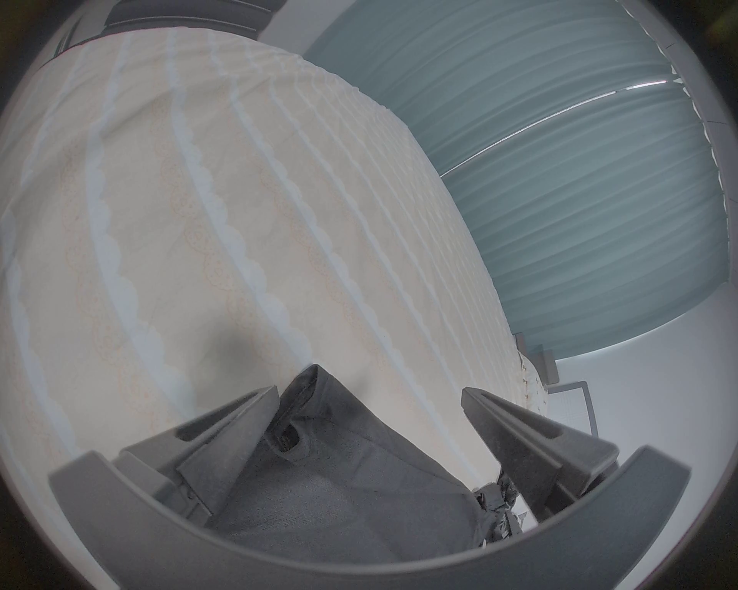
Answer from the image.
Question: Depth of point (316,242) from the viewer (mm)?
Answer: 177 millimeters

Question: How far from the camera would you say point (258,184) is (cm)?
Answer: 14.6 centimeters

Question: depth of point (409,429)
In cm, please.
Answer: 18.8 centimeters

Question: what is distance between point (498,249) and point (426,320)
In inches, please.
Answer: 48.6 inches

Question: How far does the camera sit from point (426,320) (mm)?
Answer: 284 millimeters

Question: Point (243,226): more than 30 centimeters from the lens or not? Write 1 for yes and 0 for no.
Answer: 0

